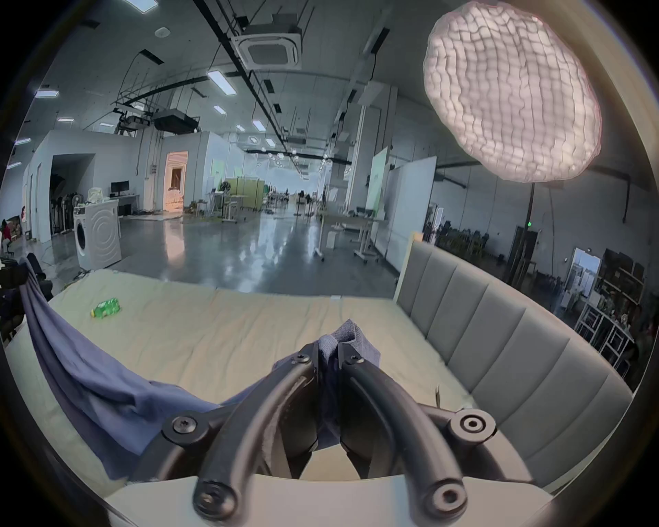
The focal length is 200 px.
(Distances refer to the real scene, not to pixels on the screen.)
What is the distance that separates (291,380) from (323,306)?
842mm

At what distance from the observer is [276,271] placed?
2380 millimetres

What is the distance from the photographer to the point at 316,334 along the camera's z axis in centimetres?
70.3

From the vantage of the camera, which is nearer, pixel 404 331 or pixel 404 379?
pixel 404 379

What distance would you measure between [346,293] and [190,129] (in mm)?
7387

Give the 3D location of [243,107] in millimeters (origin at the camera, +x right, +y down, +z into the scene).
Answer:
(-2998, -5393, 4864)

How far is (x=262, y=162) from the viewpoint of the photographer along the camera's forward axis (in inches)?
241.32

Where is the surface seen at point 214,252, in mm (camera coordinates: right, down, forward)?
(-1806, -177, 2713)

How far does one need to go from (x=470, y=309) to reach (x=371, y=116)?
20.425 feet

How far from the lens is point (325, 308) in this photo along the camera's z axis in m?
0.88

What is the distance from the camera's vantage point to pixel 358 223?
3.24 m

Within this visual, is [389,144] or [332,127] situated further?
[332,127]

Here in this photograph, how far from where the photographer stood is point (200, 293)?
80.1 cm

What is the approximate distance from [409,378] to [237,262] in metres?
2.51

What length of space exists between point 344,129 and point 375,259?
5262mm

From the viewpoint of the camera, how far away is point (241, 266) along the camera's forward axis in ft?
7.80

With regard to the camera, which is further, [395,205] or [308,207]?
[308,207]

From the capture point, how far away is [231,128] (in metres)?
5.56

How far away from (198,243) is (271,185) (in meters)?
4.19

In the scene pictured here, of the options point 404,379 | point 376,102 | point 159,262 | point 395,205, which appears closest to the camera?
point 404,379

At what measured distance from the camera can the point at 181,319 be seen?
597 millimetres

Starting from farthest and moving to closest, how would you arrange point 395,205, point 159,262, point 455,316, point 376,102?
point 376,102
point 395,205
point 159,262
point 455,316

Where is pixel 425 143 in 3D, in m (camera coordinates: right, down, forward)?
(3.603, -4.545, 5.877)
